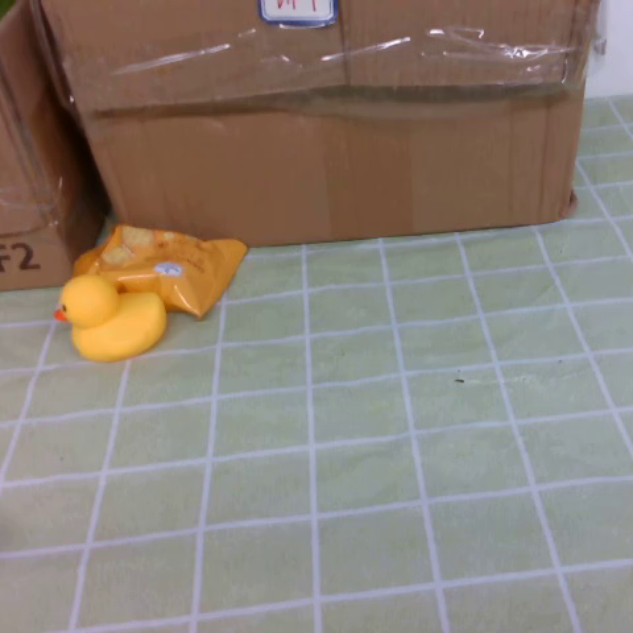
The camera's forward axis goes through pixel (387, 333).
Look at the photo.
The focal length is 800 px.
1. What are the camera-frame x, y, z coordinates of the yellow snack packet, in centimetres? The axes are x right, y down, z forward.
(-11.5, -3.7, 46.7)
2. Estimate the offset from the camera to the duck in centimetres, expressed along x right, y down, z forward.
(-14.7, -0.5, 43.6)
